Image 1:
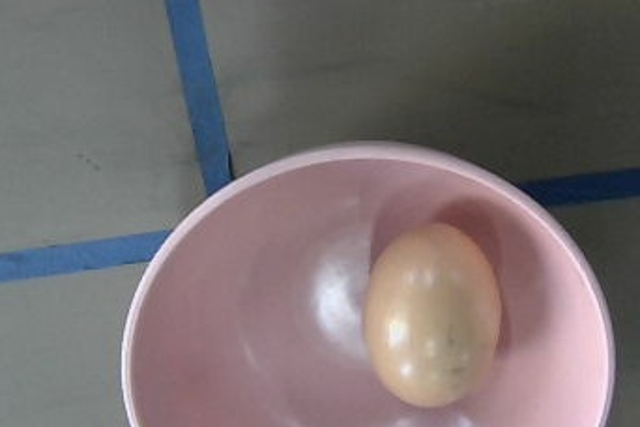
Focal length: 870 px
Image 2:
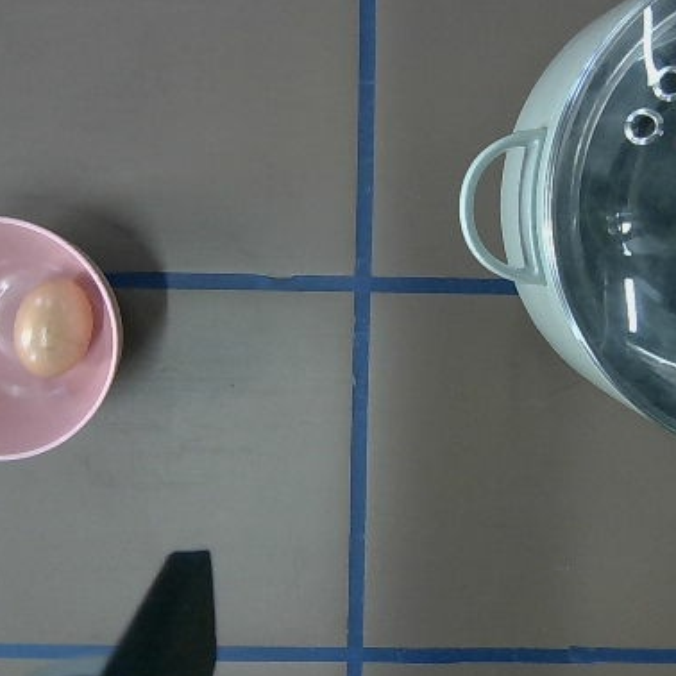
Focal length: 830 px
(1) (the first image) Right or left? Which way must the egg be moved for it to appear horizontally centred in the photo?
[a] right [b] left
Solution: [b]
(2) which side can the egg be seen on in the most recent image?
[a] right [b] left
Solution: [b]
